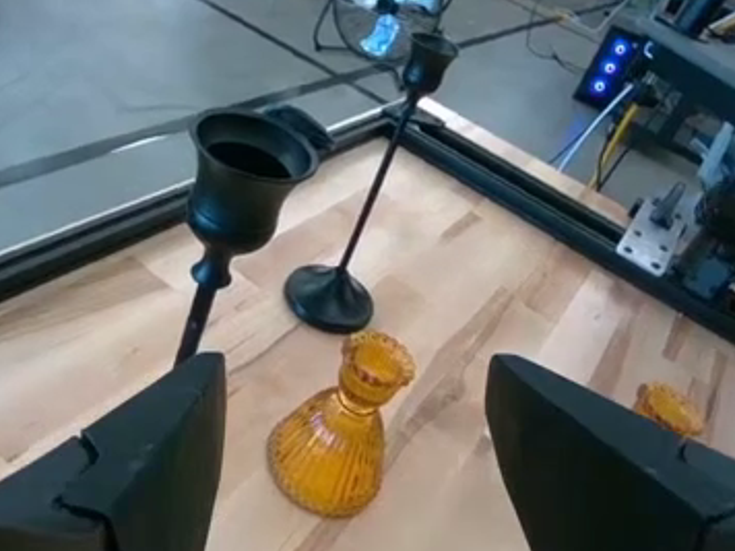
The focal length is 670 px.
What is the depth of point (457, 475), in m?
0.410
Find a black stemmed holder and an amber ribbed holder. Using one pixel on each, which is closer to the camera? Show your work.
Black stemmed holder: pixel (327, 298), depth ≈ 48.6 cm
Amber ribbed holder: pixel (327, 442), depth ≈ 35.9 cm
Comparison: 35.9 < 48.6
Answer: amber ribbed holder
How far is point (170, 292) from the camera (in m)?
0.463
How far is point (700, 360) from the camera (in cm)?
59.7
